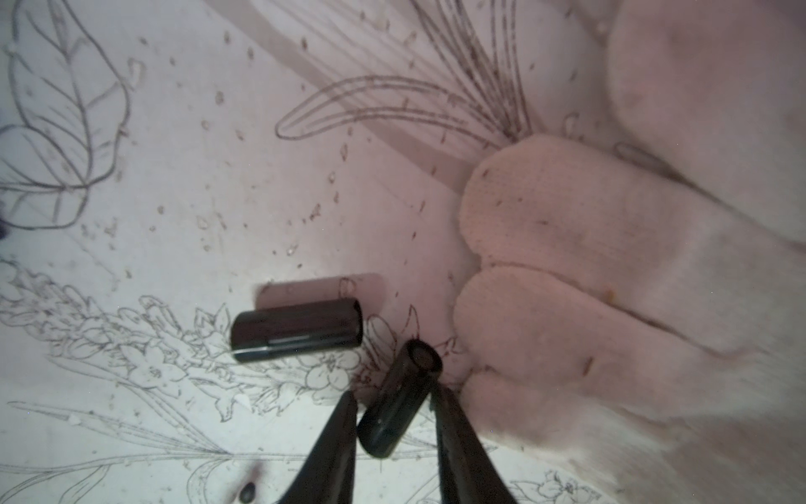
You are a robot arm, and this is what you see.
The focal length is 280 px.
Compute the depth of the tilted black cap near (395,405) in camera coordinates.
roughly 86 mm
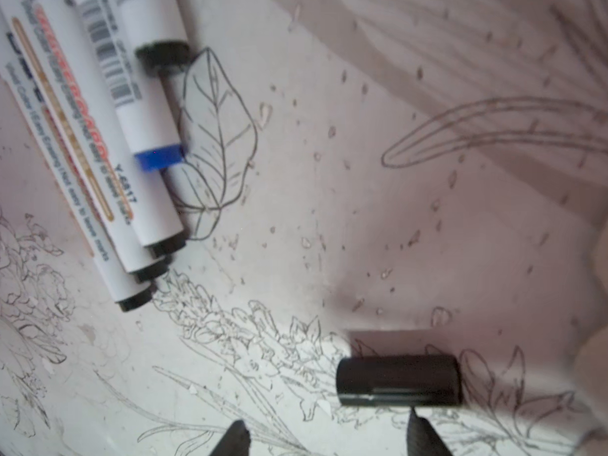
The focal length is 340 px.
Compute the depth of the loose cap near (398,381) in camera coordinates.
roughly 95 mm
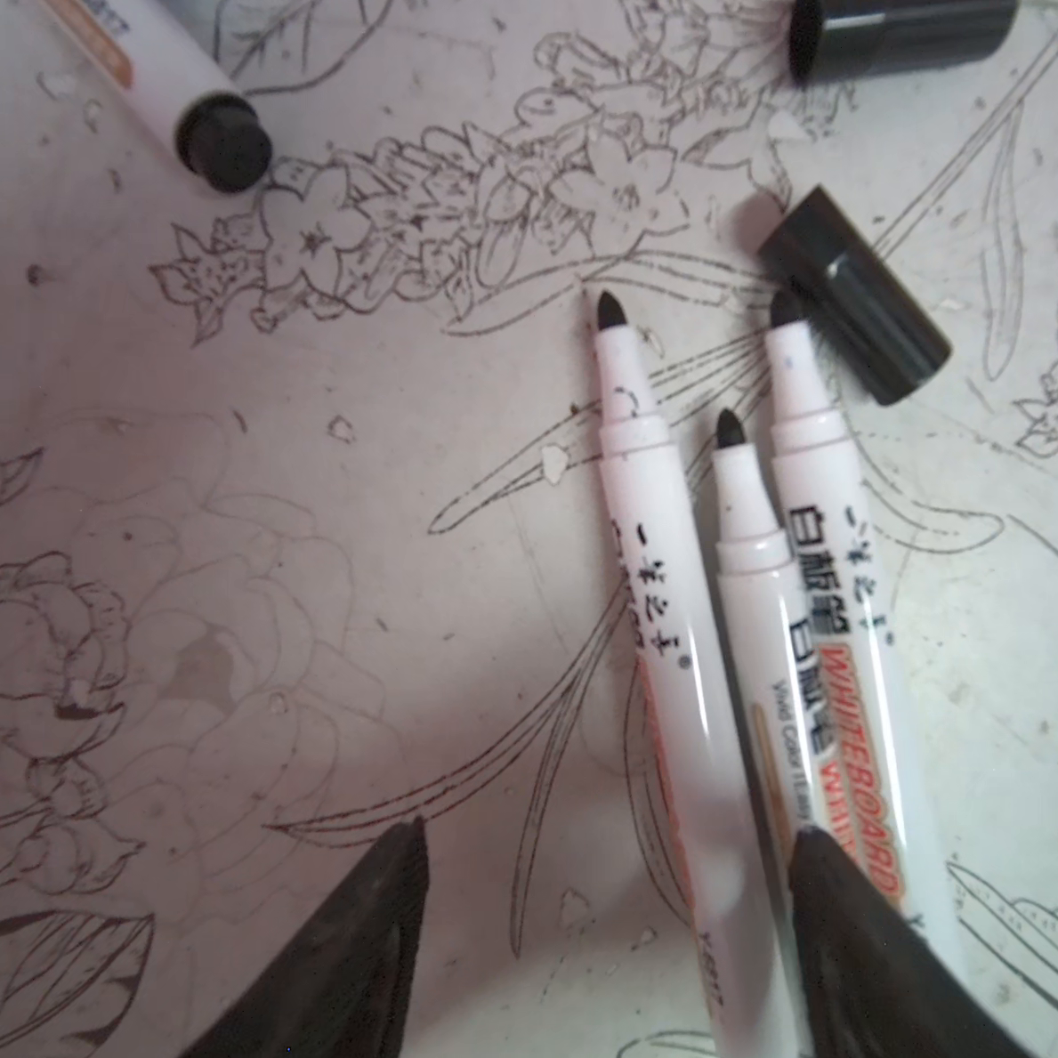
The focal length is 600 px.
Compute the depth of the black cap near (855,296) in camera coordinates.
roughly 97 mm
